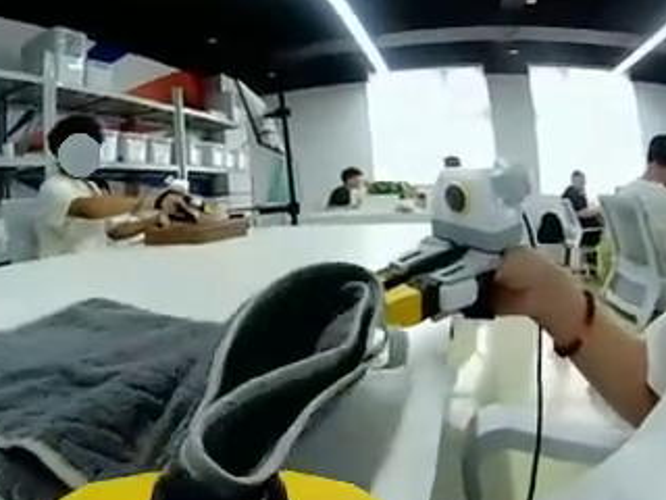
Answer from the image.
Q: Please give distance of point (433, 3) from point (311, 9).
A: 12.79 metres
B: 1.32 metres
C: 2.81 metres
D: 6.00 metres
A: B: 1.32 metres
Q: At what distance from the camera does point (433, 3) appear?
A: 1.13 metres
B: 2.15 metres
C: 7.79 metres
D: 4.09 metres
A: D: 4.09 metres
Q: Tell me the distance from the viewpoint to point (546, 203).
A: 10.17 metres
B: 5.27 metres
A: B: 5.27 metres
Q: Please give distance of point (423, 167) from point (546, 203).
A: 1.72 metres
B: 3.14 metres
A: A: 1.72 metres
Q: Am I right that point (311, 9) is closer to the camera than point (159, 398), or not?
A: Yes
B: No
A: B: No
